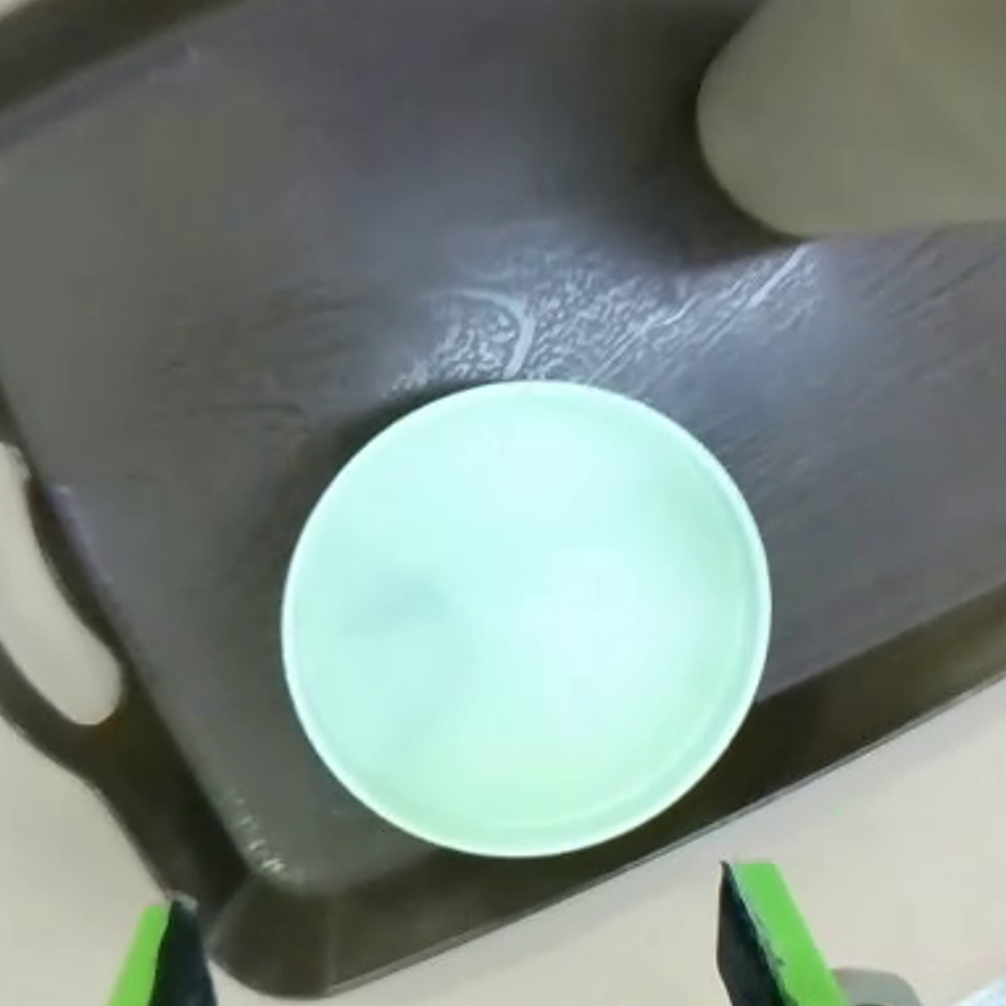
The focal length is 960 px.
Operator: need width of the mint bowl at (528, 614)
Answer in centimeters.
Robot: 11.4 cm
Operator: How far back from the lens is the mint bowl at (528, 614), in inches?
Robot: 10.4 in
